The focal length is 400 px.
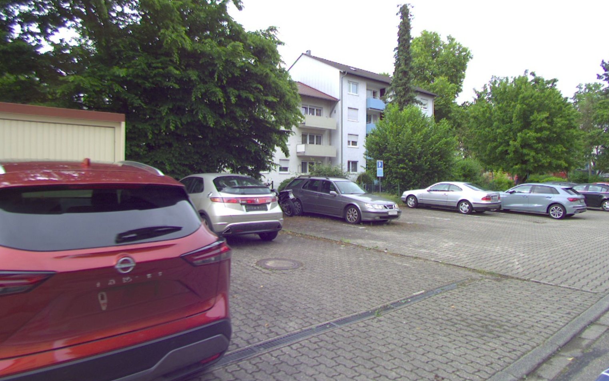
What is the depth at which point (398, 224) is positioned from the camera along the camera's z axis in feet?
41.7

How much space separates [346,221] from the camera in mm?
13349

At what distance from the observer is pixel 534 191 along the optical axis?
1797 centimetres

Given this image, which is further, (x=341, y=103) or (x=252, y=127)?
(x=341, y=103)

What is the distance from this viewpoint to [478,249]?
8815mm

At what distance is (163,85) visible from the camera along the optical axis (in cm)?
1093

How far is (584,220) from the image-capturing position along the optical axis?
15933 mm

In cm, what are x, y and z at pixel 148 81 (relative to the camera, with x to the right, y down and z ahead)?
(-422, -283, 1057)

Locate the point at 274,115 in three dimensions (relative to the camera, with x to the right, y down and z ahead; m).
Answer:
(-0.96, -2.32, 12.62)

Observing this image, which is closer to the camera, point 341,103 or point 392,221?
point 392,221

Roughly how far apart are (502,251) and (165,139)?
951cm

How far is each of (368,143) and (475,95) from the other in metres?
19.2

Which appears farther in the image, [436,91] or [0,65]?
[436,91]

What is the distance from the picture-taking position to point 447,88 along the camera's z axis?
55.2 m

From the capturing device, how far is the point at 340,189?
48.6 feet

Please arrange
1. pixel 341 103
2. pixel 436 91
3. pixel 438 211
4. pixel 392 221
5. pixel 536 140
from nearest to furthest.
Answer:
pixel 392 221 < pixel 438 211 < pixel 536 140 < pixel 341 103 < pixel 436 91

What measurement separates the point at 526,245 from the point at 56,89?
11415 millimetres

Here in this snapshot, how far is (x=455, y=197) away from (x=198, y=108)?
39.7ft

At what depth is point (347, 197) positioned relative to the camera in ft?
42.8

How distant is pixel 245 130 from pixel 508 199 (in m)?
12.5

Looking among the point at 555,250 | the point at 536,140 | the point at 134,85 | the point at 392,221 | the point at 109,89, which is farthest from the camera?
the point at 536,140

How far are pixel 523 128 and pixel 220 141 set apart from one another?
90.5ft

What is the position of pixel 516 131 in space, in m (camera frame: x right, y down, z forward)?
(16.95, -4.60, 32.05)
